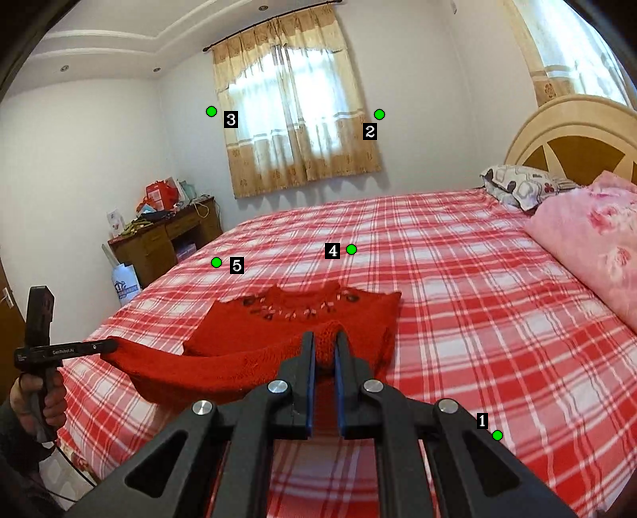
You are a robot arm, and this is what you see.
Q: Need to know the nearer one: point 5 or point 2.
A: Point 5
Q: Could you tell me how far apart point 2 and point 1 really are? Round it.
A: 230 cm
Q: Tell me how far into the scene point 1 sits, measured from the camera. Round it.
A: 15 cm
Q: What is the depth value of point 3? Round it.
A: 205 cm
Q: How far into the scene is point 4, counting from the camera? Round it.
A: 71 cm
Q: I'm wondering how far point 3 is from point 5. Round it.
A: 227 cm
